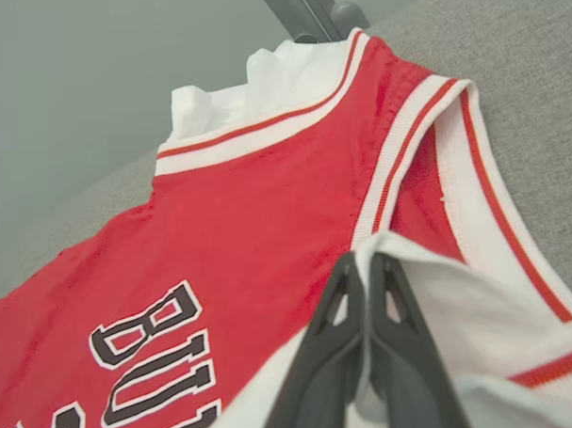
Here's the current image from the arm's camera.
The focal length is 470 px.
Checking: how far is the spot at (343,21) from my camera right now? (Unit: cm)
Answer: 56.1 centimetres
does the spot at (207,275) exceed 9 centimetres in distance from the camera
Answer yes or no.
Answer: yes
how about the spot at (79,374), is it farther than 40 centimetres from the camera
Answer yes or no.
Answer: no
